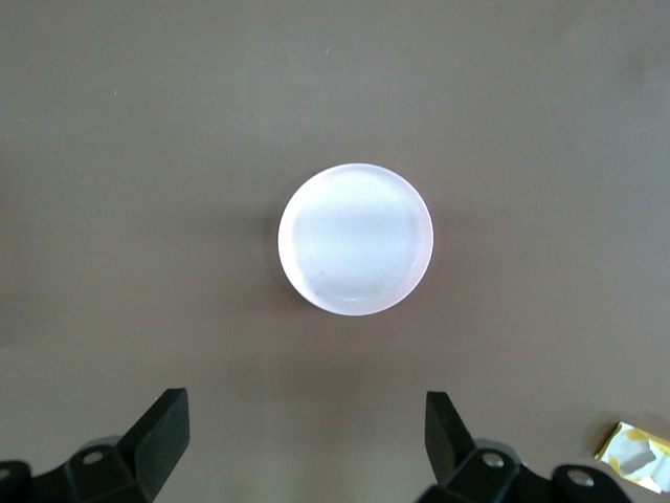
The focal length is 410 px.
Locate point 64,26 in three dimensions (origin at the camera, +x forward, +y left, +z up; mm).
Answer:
(432, 294, 243)

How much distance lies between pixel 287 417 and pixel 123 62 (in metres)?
0.48

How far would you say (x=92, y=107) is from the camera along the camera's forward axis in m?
0.45

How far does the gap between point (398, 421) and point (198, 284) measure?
335 millimetres

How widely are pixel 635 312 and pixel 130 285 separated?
2.187 feet

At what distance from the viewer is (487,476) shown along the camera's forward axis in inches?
3.85

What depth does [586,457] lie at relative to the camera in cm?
60.0

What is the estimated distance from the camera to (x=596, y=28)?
1.481 feet

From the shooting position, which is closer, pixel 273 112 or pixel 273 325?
pixel 273 112

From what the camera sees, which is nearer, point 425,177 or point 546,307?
point 425,177

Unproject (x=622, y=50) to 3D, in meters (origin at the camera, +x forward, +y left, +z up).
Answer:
(0.459, -0.325, 0.231)

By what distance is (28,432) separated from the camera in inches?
21.82

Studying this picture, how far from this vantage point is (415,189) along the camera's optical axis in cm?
49.0

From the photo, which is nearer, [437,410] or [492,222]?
[437,410]

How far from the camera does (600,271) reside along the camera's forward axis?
1.726 ft

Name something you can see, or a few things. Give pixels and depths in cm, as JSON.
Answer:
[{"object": "yellow packet", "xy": [635, 455], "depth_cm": 58.4}]

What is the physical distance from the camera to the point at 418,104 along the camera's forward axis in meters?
0.47

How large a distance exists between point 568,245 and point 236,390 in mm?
478
